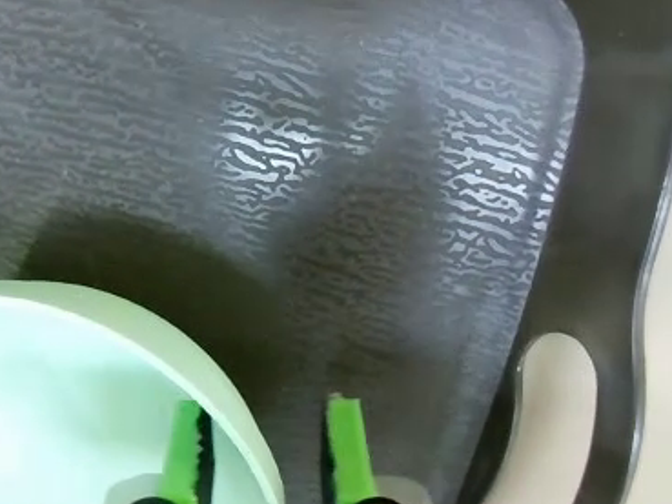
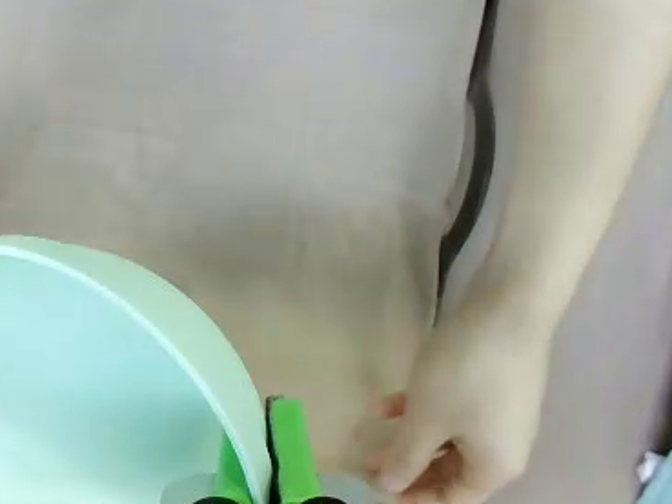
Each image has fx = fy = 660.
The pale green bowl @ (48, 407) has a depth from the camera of sixteen centimetres.
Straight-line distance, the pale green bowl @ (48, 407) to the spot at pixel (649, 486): forty-one centimetres.
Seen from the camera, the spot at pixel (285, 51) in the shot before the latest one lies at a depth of fifteen centimetres.
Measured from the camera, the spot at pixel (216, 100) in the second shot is forty-two centimetres away.
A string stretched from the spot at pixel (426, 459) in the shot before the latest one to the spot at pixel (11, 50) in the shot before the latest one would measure sixteen centimetres.
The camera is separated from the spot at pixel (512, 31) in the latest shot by forty centimetres.
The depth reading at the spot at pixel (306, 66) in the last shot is forty-one centimetres.
